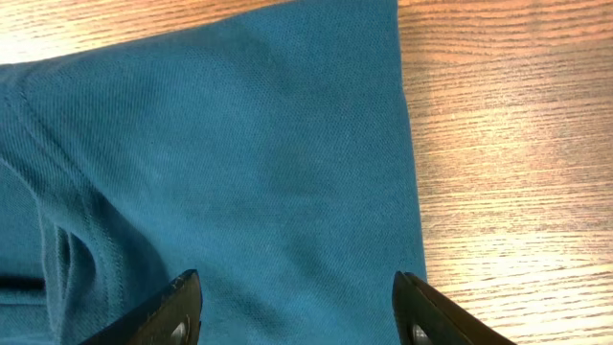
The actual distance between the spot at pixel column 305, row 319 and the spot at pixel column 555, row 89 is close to 18 centimetres.
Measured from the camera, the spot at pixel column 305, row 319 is 17 centimetres away.
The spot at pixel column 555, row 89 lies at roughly 16 centimetres from the camera.
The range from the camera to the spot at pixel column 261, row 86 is 15 centimetres.
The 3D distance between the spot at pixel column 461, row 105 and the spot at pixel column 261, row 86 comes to 10 centimetres.
